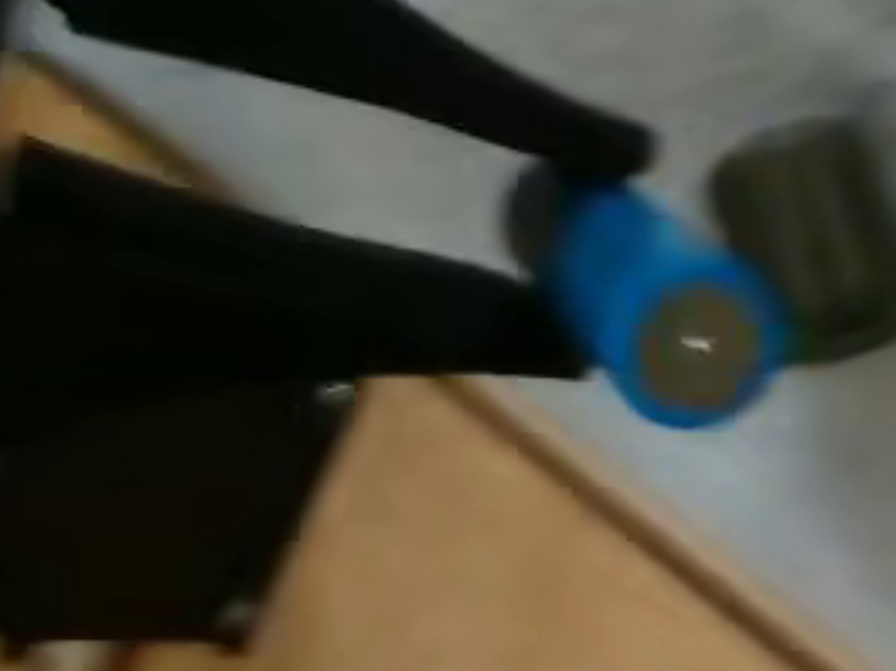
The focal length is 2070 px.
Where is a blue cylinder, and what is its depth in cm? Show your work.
Pixel: (669, 311)
Edges: (594, 361), (709, 245)
Size in pixels = √((709 - 594)² + (361 - 245)²) = 163 px
Real size ≈ 1.7 cm
Depth = focal length × real size / size in pixels = 2070 × 1.7 / 163 = 21.6 cm
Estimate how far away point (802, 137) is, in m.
0.435
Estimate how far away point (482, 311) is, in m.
0.244
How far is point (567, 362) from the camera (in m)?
0.252
